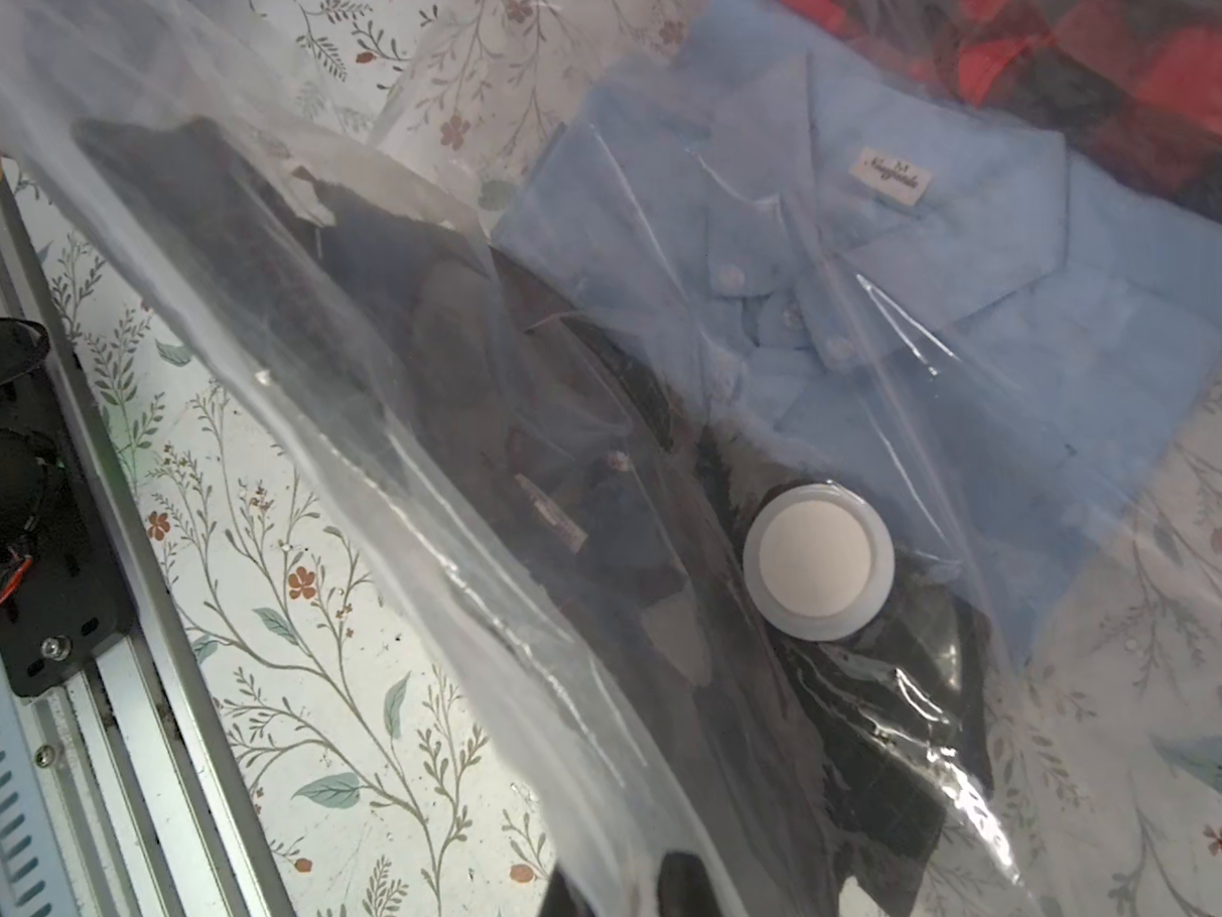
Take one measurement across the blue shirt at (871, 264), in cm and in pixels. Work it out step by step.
Real size ≈ 30.8 cm
Edge pixels: (602, 81), (1157, 460)
Apparent size = √((1157 - 602)² + (460 - 81)²) = 672 px
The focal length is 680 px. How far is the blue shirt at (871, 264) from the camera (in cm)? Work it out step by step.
Depth = focal length · real size / apparent size = 680 · 30.8 / 672 = 31.2 cm
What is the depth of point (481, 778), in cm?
30.6
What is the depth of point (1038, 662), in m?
0.270
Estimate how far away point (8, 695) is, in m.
0.357
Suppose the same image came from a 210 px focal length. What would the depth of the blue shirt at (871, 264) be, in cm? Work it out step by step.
Depth = focal length · real size / apparent size = 210 · 30.8 / 672 = 9.6 cm
